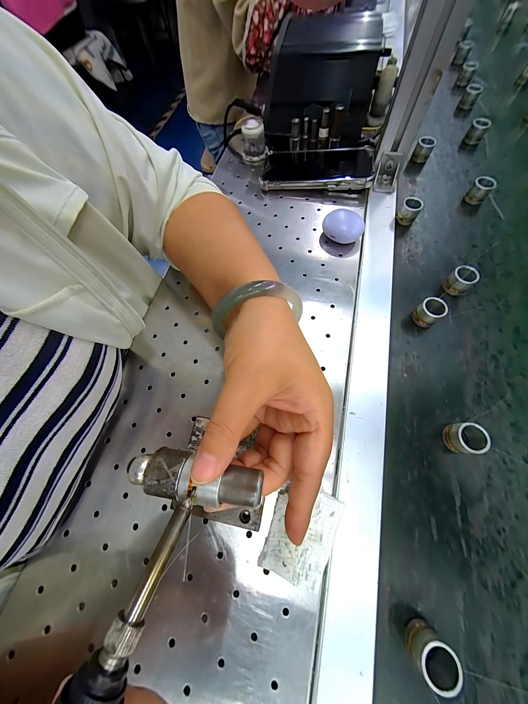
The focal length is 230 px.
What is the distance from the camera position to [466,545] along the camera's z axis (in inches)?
7.30

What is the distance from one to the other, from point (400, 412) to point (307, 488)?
0.489 ft

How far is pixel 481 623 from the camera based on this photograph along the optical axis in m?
0.167

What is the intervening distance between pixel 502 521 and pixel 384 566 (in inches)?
4.27

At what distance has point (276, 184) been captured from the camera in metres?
0.358

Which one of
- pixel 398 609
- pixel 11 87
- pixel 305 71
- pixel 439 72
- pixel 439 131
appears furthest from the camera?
pixel 439 131

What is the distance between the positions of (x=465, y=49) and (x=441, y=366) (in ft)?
2.068

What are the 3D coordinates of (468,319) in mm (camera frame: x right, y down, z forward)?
(235, -36, 264)

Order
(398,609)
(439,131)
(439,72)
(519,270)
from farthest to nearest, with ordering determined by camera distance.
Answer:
(439,131)
(519,270)
(439,72)
(398,609)

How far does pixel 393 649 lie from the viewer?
0.164m

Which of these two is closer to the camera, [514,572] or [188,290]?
[514,572]

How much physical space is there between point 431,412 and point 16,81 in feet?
1.246

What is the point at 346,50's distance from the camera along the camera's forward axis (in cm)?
31.2

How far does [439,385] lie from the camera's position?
0.780 feet

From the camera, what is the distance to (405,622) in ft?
0.559

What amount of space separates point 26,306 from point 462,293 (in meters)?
0.400

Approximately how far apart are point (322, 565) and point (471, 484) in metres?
0.150

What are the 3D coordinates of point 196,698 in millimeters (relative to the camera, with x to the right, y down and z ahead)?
(-47, 239, 156)

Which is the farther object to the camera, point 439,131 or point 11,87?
point 439,131

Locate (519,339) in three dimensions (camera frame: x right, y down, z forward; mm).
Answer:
(281, -13, 252)

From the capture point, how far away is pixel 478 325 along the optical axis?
0.263 m

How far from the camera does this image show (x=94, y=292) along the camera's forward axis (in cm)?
16.5

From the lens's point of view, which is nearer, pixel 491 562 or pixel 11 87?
pixel 11 87
